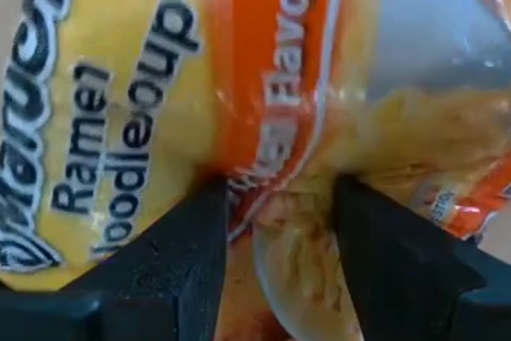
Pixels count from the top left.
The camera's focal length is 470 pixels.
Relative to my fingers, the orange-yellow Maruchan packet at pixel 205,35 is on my left.
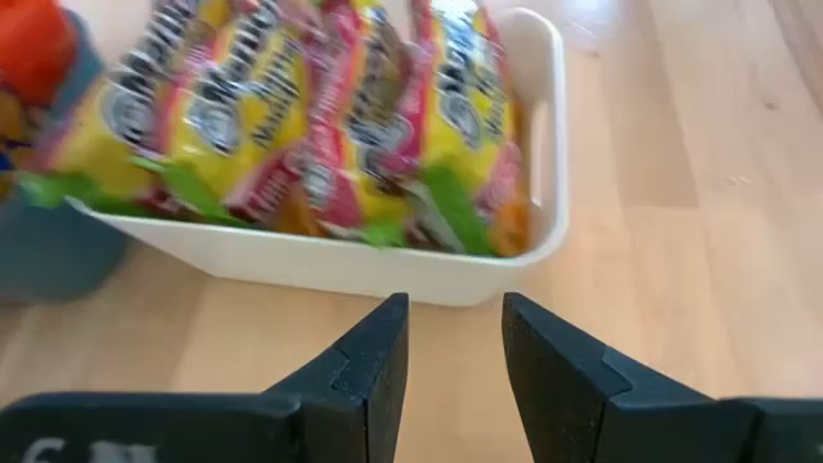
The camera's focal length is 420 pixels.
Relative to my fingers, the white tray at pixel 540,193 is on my right.
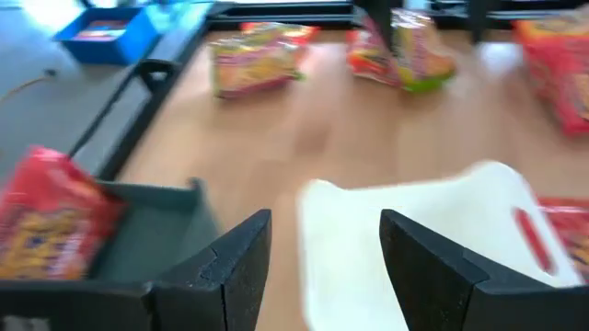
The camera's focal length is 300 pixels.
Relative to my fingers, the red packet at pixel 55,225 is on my left.
